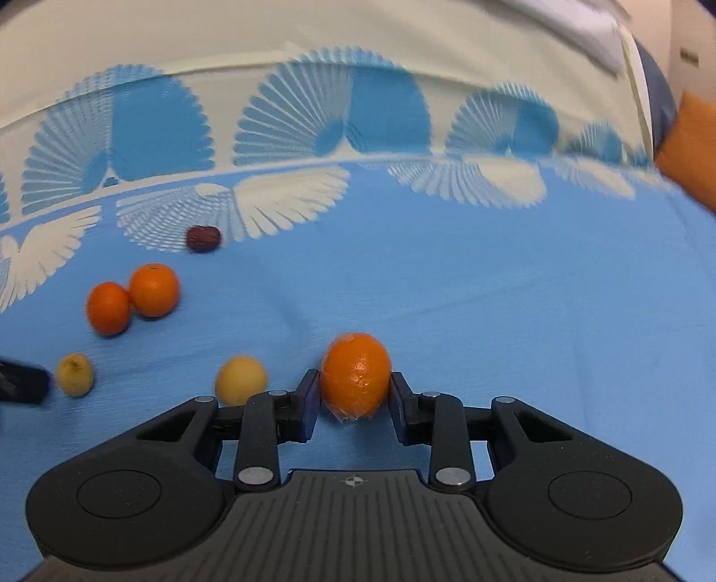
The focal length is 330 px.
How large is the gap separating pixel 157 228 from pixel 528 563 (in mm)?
352

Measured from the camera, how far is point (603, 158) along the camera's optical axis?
56.1cm

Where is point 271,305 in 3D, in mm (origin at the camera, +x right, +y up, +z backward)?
(-54, -3, -209)

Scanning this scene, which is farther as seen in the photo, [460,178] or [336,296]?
[460,178]

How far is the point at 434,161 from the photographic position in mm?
420

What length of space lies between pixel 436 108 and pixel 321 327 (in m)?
0.40

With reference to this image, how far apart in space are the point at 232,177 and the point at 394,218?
20.4 centimetres

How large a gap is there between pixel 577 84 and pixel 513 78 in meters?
0.20

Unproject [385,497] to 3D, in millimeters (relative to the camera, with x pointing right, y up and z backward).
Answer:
(5, -35, -52)

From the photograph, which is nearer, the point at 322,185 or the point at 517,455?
the point at 517,455

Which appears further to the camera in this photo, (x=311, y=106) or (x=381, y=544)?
(x=311, y=106)

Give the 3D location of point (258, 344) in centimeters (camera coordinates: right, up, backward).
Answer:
(-5.6, -2.5, -18.5)

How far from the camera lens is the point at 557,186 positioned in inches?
16.02

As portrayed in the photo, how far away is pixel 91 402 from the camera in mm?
144

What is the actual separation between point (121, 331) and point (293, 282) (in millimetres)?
127

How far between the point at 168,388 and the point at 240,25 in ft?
1.30

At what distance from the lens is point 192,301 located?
209 mm

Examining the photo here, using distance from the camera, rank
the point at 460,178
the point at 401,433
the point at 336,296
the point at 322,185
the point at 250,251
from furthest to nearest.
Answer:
the point at 460,178
the point at 322,185
the point at 250,251
the point at 336,296
the point at 401,433

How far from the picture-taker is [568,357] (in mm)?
183

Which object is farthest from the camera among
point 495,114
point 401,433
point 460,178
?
point 495,114

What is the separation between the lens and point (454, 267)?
247mm

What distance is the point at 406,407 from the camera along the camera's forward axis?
4.09 inches

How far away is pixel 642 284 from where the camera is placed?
248 mm
